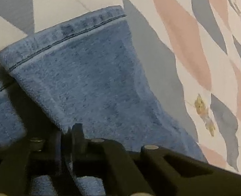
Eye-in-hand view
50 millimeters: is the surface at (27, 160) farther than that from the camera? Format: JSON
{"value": true}

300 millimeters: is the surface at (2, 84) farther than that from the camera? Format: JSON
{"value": false}

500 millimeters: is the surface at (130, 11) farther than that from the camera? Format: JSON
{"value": false}

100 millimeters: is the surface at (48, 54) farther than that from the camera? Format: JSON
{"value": true}

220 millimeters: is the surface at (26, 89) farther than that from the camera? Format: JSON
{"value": false}

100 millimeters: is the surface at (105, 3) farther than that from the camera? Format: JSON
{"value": true}

